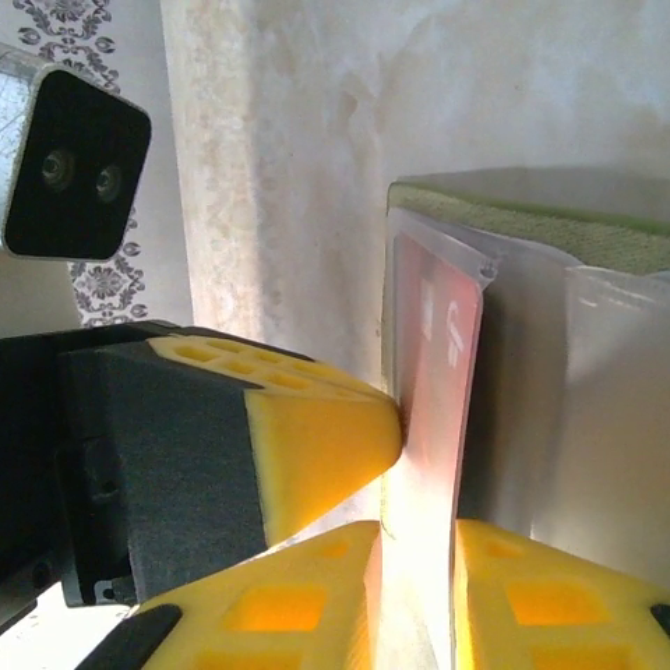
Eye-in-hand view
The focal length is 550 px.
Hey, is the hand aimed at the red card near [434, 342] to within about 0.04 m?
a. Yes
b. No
a
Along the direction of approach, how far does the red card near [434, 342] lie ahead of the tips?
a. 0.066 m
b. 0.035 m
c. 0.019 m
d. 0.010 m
b
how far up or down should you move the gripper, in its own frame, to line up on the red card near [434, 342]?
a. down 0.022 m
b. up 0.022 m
b
